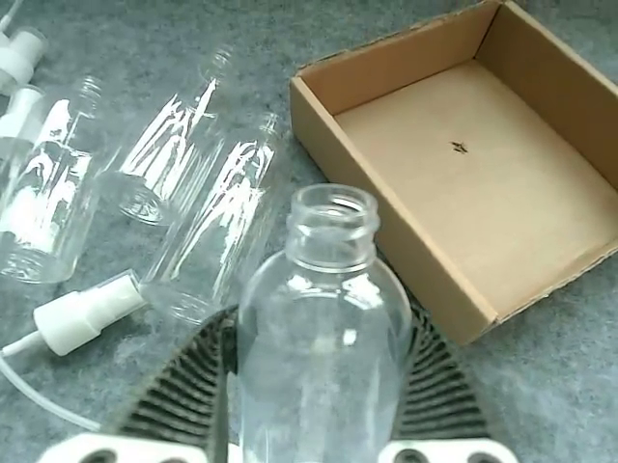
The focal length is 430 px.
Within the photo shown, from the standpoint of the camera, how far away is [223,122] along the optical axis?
0.850ft

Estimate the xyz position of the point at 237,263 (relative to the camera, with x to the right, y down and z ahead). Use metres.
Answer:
(-0.041, 0.016, 0.216)

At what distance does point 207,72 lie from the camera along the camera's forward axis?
0.911ft

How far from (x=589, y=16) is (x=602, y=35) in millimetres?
21

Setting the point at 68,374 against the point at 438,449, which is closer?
the point at 438,449

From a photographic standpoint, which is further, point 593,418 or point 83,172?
point 83,172

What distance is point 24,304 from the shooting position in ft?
0.651

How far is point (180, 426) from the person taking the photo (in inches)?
3.19

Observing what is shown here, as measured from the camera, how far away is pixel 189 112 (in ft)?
0.855

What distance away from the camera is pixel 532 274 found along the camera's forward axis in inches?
8.79

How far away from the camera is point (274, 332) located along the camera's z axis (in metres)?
0.107

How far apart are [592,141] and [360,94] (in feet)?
0.456

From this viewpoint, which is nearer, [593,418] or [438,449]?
[438,449]

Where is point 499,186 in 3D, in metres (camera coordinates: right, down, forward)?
(0.102, -0.026, 0.249)

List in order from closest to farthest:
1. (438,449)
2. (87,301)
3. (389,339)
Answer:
(438,449) < (389,339) < (87,301)

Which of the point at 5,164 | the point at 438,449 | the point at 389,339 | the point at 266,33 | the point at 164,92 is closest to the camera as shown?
the point at 438,449

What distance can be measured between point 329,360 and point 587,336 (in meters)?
0.167

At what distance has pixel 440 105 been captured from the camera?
0.278 m

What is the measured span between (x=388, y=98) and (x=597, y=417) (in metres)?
0.203

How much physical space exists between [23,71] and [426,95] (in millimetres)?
241

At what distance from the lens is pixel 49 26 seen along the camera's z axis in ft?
0.945

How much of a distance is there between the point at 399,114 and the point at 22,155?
0.709 feet

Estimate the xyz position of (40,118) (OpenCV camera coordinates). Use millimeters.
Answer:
(-155, -63, 241)
